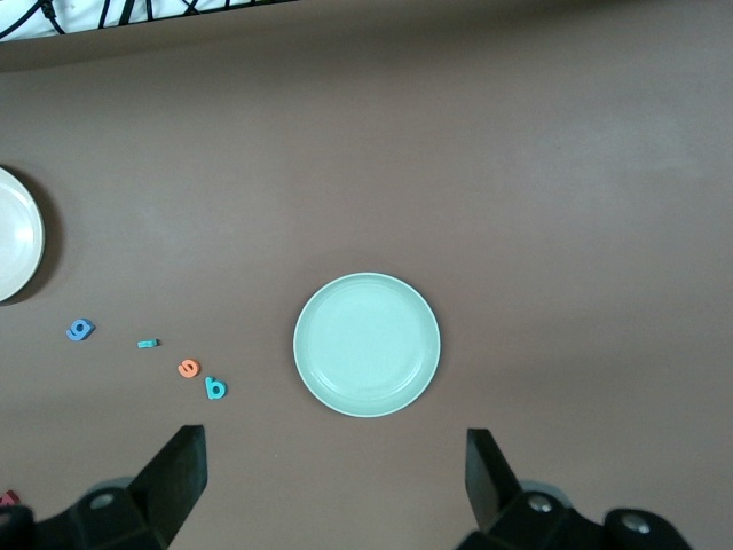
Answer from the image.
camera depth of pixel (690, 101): 60.4 cm
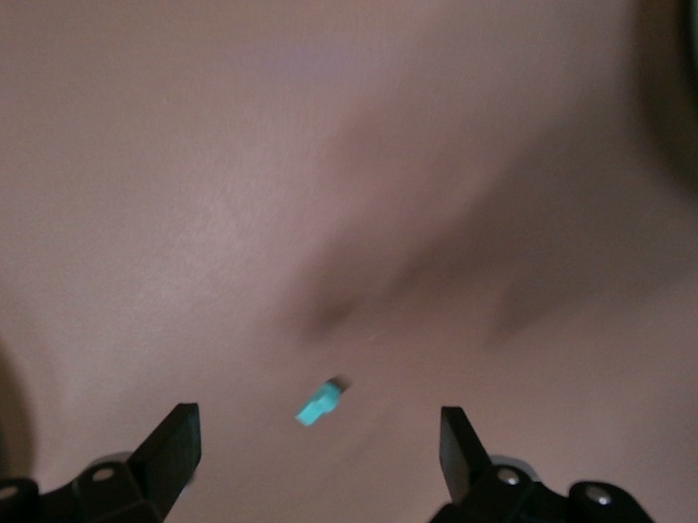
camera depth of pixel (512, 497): 9.8 cm
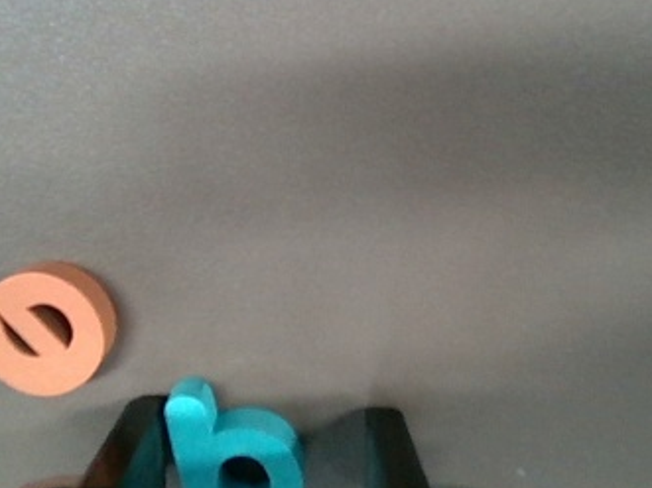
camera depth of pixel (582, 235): 14.4 cm
